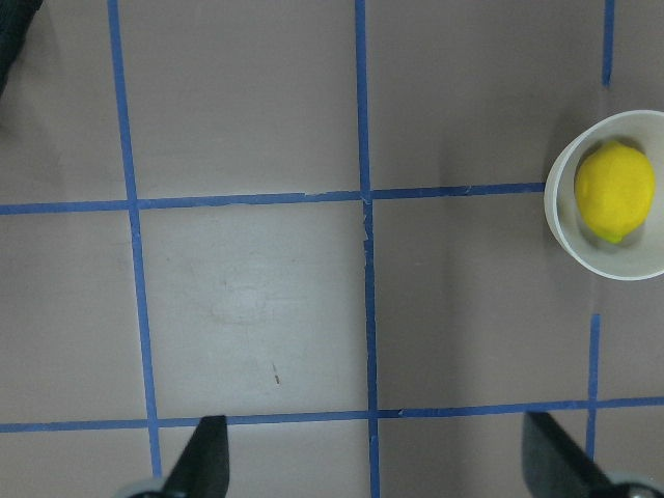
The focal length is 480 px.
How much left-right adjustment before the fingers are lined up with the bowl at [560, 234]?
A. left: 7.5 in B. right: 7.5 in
B
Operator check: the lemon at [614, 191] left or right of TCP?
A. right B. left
A
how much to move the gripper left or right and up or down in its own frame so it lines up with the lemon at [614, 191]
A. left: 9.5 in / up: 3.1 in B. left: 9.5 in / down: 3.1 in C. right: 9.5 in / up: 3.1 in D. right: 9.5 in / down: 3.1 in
C
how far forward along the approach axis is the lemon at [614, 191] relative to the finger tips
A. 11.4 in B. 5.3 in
A
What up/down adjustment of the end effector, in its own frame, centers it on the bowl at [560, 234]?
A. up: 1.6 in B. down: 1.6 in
A
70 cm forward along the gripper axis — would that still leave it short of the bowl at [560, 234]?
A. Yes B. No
B
